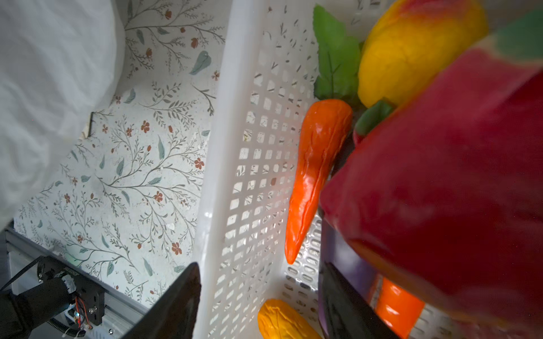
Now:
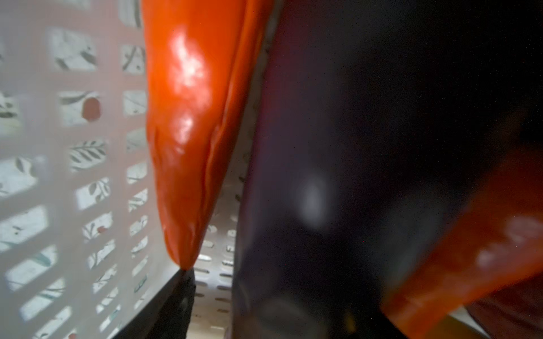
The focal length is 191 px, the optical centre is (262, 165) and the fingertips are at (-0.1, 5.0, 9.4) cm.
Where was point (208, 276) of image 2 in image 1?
[296, 274]
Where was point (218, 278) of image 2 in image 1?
[301, 277]
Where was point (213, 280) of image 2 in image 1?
[299, 277]
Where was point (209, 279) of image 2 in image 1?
[297, 276]
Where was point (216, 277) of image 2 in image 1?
[301, 276]
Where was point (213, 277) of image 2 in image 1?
[299, 276]
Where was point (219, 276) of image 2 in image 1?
[302, 275]
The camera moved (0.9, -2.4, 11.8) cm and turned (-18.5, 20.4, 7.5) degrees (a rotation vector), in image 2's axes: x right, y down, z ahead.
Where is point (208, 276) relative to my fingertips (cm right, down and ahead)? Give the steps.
Same point in image 1: (296, 274)
Lens distortion: small
With the camera's turn undone = (296, 274) rotated by (18.5, -20.4, -7.5) degrees = (236, 202)
Disparity in y = 202 - 276 = -74 px
Pixels from centre = 202 - 165 = 37 px
Depth = (focal length * move down - pixels from centre * move ahead) / disparity = (191 * (-2.4) - 37 * 11.8) / (-74) = (-458.4 - 436.6) / (-74) = -895 / (-74) = 12.1 cm
Right of the camera: about -3.4 cm
Down from the camera: about 6.6 cm
From the fingertips = (right, down, depth) - fingertips = (-3.4, 6.6, 12.1) - (-0.1, 5.0, 9.4) = (-3.3, 1.6, 2.7) cm
Would the fingertips close on that exact spot? no
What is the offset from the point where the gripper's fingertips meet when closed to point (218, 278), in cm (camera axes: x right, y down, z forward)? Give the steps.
Same point in image 1: (301, 277)
Lens distortion: small
With the camera's turn undone = (301, 277) rotated by (18.5, -20.4, -7.5) degrees = (240, 203)
Disparity in y = 203 - 278 = -75 px
Pixels from centre = 203 - 165 = 38 px
Depth = (focal length * move down - pixels from centre * move ahead) / disparity = (191 * (-2.4) - 38 * 11.8) / (-75) = (-458.4 - 448.4) / (-75) = -906.8 / (-75) = 12.1 cm
Right of the camera: about -2.8 cm
Down from the camera: about 6.7 cm
From the fingertips = (right, down, depth) - fingertips = (-2.8, 6.7, 12.1) - (-0.1, 5.0, 9.4) = (-2.7, 1.7, 2.7) cm
Would the fingertips close on that exact spot? no
